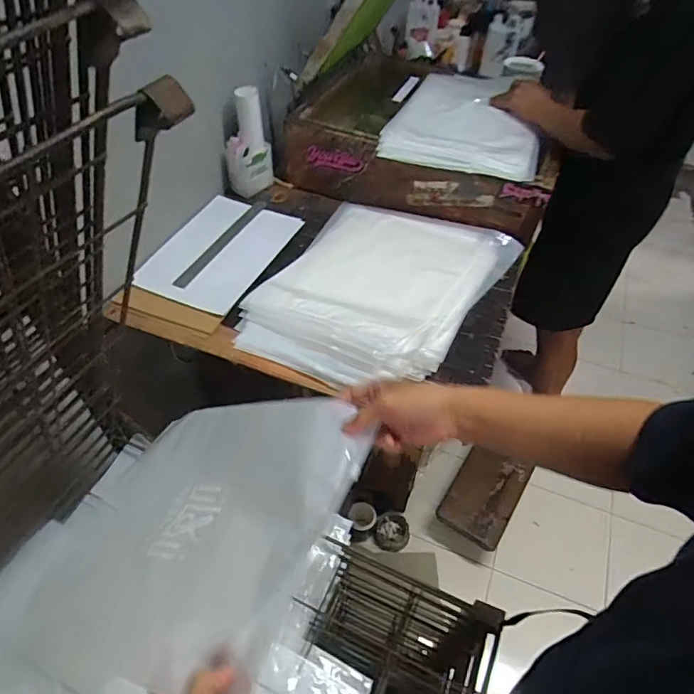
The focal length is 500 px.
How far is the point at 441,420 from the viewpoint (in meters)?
0.48

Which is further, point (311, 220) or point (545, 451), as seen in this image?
point (311, 220)

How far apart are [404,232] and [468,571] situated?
35.40 inches

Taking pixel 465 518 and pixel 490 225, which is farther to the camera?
pixel 465 518

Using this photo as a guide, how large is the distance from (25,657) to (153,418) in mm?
403

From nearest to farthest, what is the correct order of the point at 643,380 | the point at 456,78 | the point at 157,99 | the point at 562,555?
1. the point at 157,99
2. the point at 456,78
3. the point at 562,555
4. the point at 643,380

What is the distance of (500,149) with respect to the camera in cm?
101.0

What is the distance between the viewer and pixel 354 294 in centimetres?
89.4

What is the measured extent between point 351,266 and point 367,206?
0.23m

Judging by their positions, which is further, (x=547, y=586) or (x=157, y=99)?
(x=547, y=586)

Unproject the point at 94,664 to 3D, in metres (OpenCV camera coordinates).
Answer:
(-0.305, 0.384, 0.598)

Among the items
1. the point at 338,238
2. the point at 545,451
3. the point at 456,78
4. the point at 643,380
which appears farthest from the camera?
the point at 643,380

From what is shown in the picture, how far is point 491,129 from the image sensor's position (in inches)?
41.64

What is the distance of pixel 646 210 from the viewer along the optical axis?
1061 millimetres

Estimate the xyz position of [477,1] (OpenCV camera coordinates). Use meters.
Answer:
(0.406, -1.073, 1.540)

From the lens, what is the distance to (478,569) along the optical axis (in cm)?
131.7

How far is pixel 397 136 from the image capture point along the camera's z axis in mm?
1004

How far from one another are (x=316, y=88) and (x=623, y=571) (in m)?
1.43

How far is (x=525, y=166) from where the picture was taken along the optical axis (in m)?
0.97

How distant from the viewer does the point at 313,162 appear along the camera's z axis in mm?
1092

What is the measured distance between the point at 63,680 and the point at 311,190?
3.218ft

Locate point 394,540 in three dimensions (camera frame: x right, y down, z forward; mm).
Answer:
(131, 526, 1348)

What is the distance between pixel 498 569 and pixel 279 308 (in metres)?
0.95
